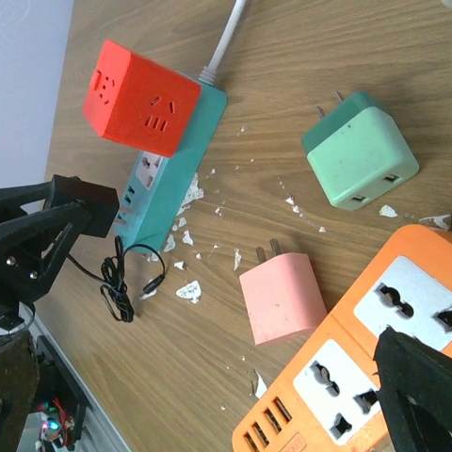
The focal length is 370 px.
(1) Suppose you skip the red cube socket except when it is farther from the camera than the orange power strip. Do you skip the red cube socket?
Solution: no
(2) Suppose the picture is spun 180°: on which side of the red cube socket does the orange power strip land, left or right?
Solution: left
(3) Moving leftward in the image from the orange power strip, is the gripper heading toward or away from the red cube socket?
Solution: toward
(4) With depth measured from the camera, does `depth(the red cube socket) > depth(the orange power strip)` hold?
Solution: yes
